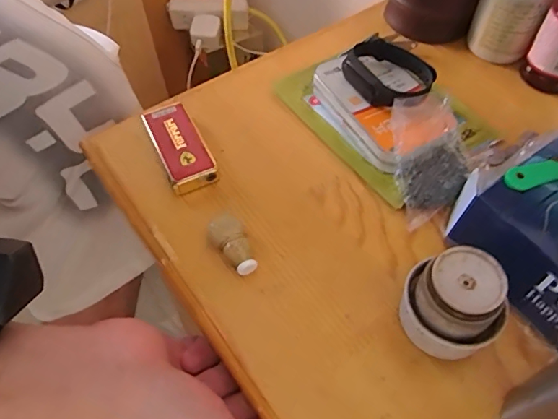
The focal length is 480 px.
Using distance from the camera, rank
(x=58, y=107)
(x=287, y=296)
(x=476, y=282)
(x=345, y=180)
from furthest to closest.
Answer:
(x=58, y=107) → (x=345, y=180) → (x=287, y=296) → (x=476, y=282)

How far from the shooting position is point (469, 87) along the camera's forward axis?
15.31 inches

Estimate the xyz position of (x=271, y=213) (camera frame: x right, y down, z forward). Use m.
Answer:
(-0.005, 0.003, 0.320)

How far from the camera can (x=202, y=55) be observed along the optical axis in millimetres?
715

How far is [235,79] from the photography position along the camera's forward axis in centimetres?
40.0

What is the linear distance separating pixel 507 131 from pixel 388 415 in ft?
0.752

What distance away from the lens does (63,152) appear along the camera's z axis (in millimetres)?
390

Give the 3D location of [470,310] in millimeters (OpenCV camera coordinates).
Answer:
(91, 48, 225)

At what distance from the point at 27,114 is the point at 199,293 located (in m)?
0.208

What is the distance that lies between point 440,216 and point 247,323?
145 millimetres

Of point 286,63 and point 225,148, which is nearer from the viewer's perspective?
point 225,148

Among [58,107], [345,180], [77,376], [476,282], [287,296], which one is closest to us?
[77,376]

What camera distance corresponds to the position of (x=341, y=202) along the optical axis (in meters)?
0.324

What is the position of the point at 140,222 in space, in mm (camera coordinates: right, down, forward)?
(-92, 9, 318)

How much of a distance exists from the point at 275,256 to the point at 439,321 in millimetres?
109

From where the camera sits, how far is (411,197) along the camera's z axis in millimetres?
308

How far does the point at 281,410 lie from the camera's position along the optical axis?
0.249 m

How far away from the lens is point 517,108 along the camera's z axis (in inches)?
14.64

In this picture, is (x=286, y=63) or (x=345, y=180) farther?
(x=286, y=63)

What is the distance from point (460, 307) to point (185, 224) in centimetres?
17.8

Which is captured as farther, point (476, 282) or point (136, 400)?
point (476, 282)

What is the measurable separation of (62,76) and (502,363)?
367mm

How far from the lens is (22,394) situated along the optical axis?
20.0 centimetres
